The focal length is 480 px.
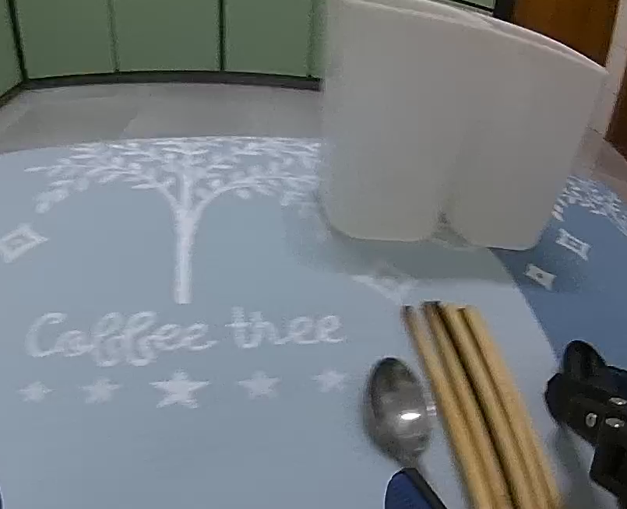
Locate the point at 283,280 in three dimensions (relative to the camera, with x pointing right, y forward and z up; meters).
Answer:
(-0.014, 0.221, -0.012)

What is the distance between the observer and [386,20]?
0.183 m

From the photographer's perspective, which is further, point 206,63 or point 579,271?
point 206,63

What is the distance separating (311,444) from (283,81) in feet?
6.599

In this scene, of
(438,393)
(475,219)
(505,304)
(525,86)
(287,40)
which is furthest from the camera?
(287,40)

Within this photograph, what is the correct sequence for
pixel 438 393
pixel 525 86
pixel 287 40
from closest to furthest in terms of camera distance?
1. pixel 438 393
2. pixel 525 86
3. pixel 287 40

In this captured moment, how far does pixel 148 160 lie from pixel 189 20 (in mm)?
1809

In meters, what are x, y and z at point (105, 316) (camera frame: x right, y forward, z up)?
(-0.088, 0.188, -0.025)

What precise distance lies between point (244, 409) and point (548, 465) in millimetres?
124

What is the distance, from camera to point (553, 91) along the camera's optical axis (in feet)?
0.684

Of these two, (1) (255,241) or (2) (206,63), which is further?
(2) (206,63)

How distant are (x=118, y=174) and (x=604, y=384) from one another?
29.0cm

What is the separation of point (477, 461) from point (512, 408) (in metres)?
0.029

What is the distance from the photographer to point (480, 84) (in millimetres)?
209

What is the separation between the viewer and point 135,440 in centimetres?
14.6

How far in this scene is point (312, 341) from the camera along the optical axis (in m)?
0.195

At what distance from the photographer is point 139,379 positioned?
0.544 ft

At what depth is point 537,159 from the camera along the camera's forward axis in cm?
23.6

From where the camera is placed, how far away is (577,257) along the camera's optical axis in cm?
29.0

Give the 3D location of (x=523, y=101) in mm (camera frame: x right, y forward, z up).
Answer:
(108, 215, 78)

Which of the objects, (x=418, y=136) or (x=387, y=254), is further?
(x=387, y=254)

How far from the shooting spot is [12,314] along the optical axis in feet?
0.591

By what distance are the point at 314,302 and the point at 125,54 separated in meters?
2.057
